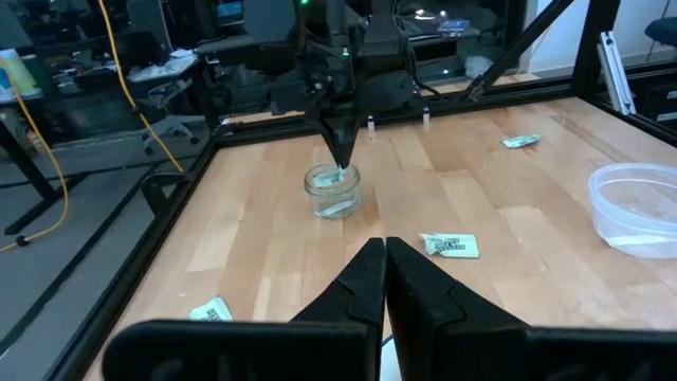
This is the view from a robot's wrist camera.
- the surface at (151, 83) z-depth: 1.80 metres
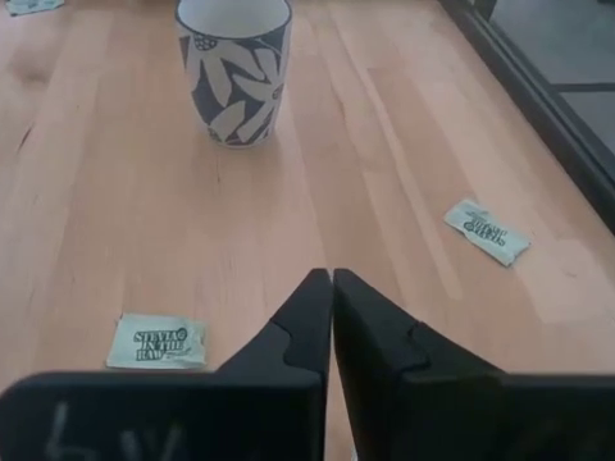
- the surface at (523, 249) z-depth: 0.33 metres
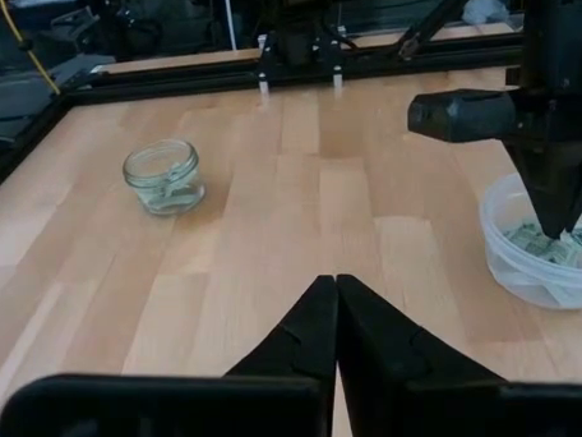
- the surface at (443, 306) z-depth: 0.29 metres
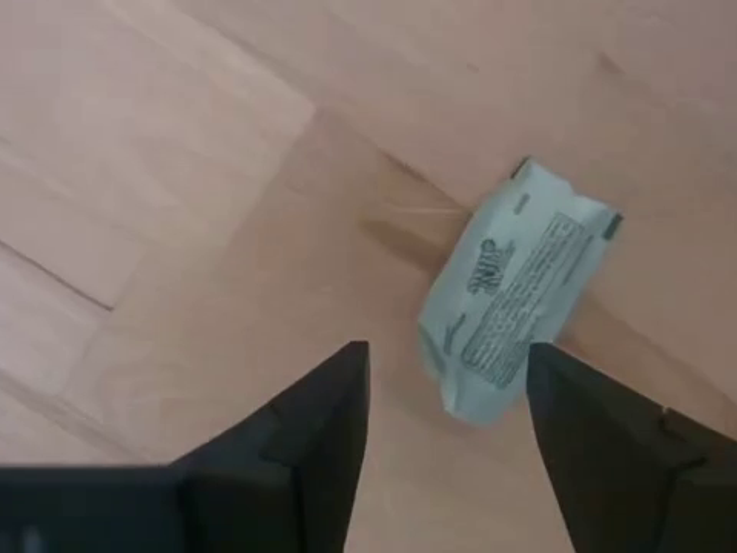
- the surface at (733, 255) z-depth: 0.12 metres
